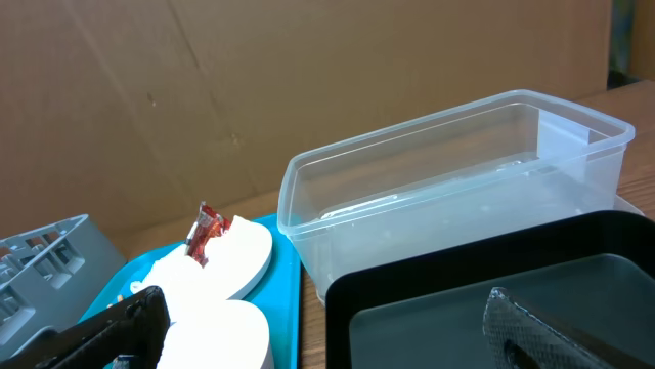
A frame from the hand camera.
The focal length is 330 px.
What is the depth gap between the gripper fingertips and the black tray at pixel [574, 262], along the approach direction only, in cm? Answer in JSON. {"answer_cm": 17}
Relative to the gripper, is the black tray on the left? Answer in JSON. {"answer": false}
